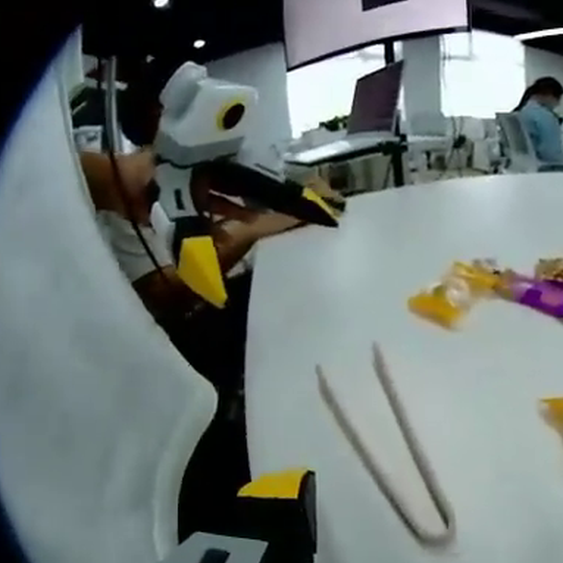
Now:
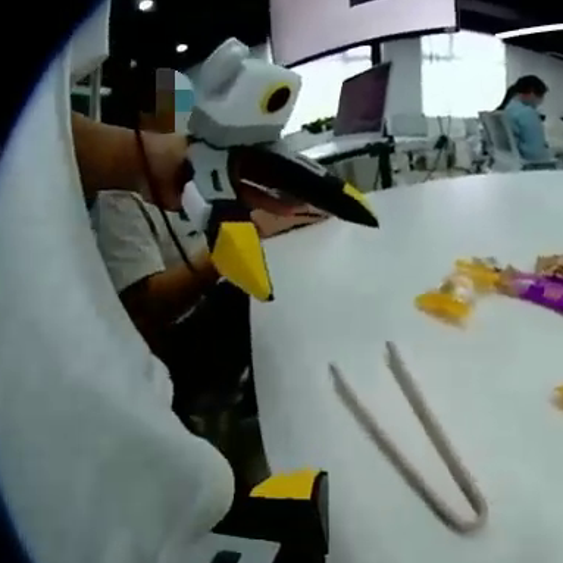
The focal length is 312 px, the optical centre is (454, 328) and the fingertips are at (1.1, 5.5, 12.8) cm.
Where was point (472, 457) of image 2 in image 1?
[448, 468]
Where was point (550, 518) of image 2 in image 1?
[524, 537]
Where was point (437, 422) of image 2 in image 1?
[415, 430]
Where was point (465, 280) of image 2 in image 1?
[460, 282]
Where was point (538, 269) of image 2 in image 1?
[539, 273]
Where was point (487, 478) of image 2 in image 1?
[458, 491]
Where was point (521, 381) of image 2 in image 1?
[508, 390]
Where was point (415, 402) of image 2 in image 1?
[396, 408]
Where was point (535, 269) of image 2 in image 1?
[535, 273]
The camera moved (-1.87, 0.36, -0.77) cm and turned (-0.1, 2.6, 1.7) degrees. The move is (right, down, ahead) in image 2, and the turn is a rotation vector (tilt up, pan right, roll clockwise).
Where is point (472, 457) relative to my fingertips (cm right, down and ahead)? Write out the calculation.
Match in image 1: (448, 468)
Lens distortion: small
Corrected for the turn = (448, 468) rotated by (0.1, -2.6, -1.7) degrees = (438, 468)
Parallax in x = 438 - 472 = -34 px
Pixels from centre = 438 - 454 = -16 px
Depth = (focal length * move right - pixels from centre * move ahead) / parallax = (312 * (-1.87) - (-16) * (-0.77)) / (-34) = (-583.44 - 12.32) / (-34) = -595.76 / (-34) = 17.5 cm
Right of the camera: about 1.1 cm
Down from the camera: about 7.7 cm
Offset = (right, down, depth) - fingertips = (1.1, 7.7, 17.5) - (1.1, 5.5, 12.8) = (0.0, 2.2, 4.7) cm
Between the fingers? no
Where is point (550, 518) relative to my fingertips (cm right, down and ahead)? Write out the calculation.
Match in image 1: (524, 537)
Lens distortion: too large to triangulate
Depth: about 13.7 cm
Right of the camera: about 5.1 cm
Down from the camera: about 10.0 cm
Offset = (right, down, depth) - fingertips = (5.1, 10.0, 13.7) - (1.1, 5.5, 12.8) = (4.0, 4.5, 0.9) cm
Between the fingers? no
